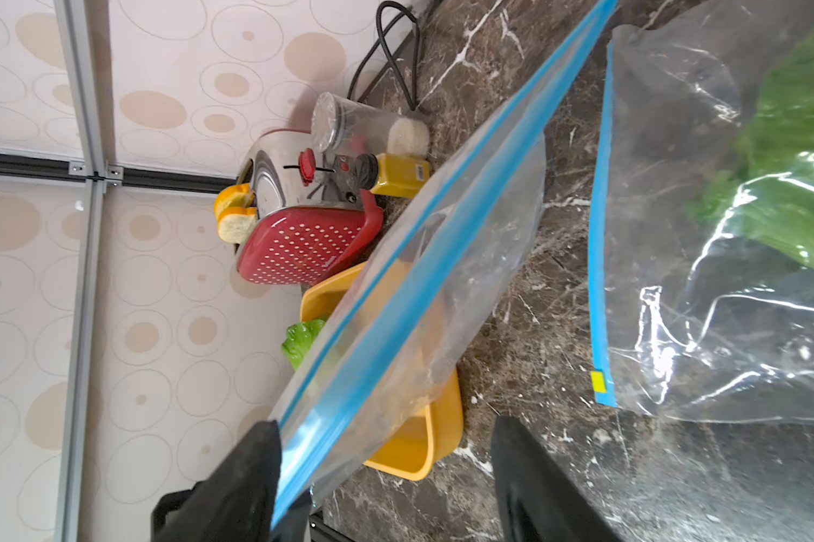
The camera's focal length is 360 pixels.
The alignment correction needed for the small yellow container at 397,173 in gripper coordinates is 0.5 inches right and 2.3 inches down.
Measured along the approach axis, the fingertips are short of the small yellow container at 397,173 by 15.4 inches.
